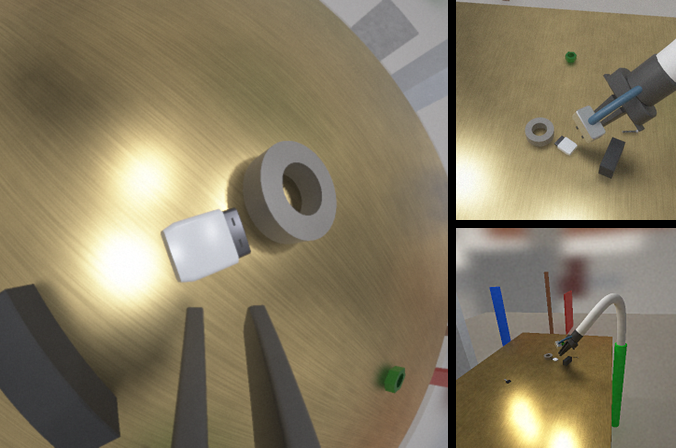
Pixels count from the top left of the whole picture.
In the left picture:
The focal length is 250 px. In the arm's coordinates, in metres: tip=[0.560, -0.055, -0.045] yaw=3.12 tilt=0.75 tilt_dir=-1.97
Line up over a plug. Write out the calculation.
Plug: pixel (205, 244)
Going straight down, the gripper lands at: (194, 305)
Gap right in the picture: about 0.002 m
Gap up in the picture: about 0.030 m
Picture right, in the arm's axes = (cos(yaw), sin(yaw)) = (cos(3.12), sin(3.12)) = (-1.000, 0.022)
Picture up, in the arm's axes = (-sin(yaw), cos(yaw)) = (-0.022, -1.000)
Move = gap right * picture right + gap up * picture up = 0.002 * (-1.000, 0.022) + 0.030 * (-0.022, -1.000) = (-0.003, -0.030) m
New position = tip + move = (0.560, -0.055) + (-0.003, -0.030) = (0.557, -0.085) m
Length of the move = sqrt((-0.003)^2 + (-0.030)^2) = 0.030 m
Already lined up (within 0.02 m)? 0.030 >= 0.02, so no
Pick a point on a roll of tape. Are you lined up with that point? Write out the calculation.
Roll of tape: pixel (273, 200)
Going straight down, the gripper lands at: (194, 305)
Gap right in the picture: about 0.037 m
Gap up in the picture: about 0.052 m
Picture right, in the arm's axes = (cos(yaw), sin(yaw)) = (cos(3.12), sin(3.12)) = (-1.000, 0.022)
Picture up, in the arm's axes = (-sin(yaw), cos(yaw)) = (-0.022, -1.000)
Move = gap right * picture right + gap up * picture up = 0.037 * (-1.000, 0.022) + 0.052 * (-0.022, -1.000) = (-0.038, -0.051) m
New position = tip + move = (0.560, -0.055) + (-0.038, -0.051) = (0.522, -0.106) m
Length of the move = sqrt((-0.038)^2 + (-0.051)^2) = 0.064 m
Lined up (within 0.02 m)? 0.064 >= 0.02, so no
